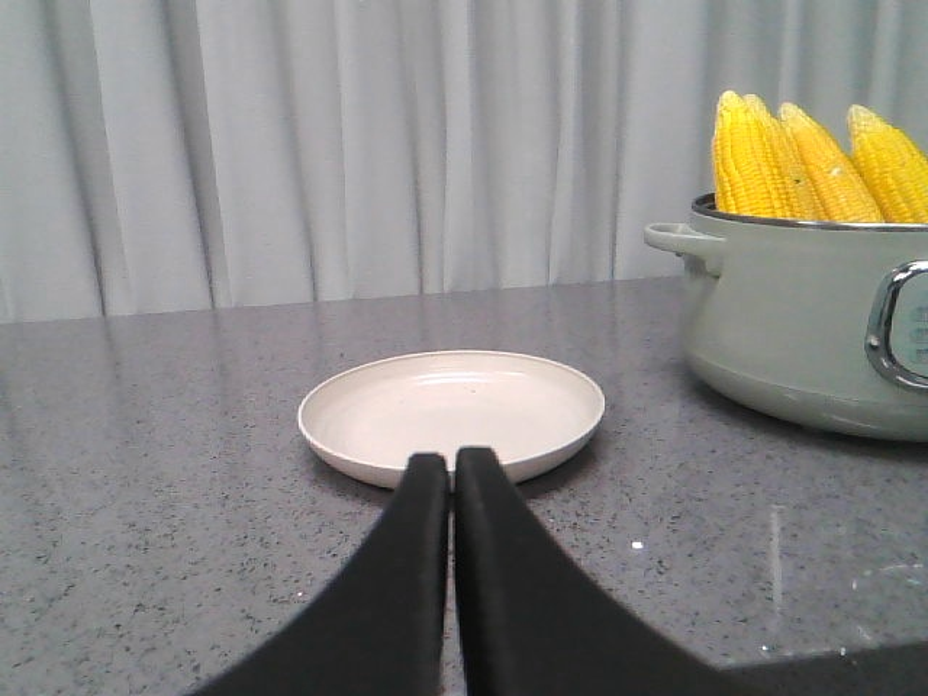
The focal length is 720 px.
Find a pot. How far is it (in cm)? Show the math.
Location: (806, 312)
Endpoints: (774, 416), (802, 220)
Apparent size = sqrt((802 - 774)^2 + (416 - 220)^2) = 198 px
Physical size ≈ 12.0 cm
Distance from the camera = focal length * physical size / apparent size = 720 * 12.0 / 198 = 43.6 cm
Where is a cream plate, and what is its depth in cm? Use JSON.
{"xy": [527, 406], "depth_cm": 49.8}
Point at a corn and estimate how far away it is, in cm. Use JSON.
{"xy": [891, 163], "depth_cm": 53.1}
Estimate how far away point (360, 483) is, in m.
0.422
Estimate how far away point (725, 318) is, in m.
0.461
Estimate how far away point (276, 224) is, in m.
0.842
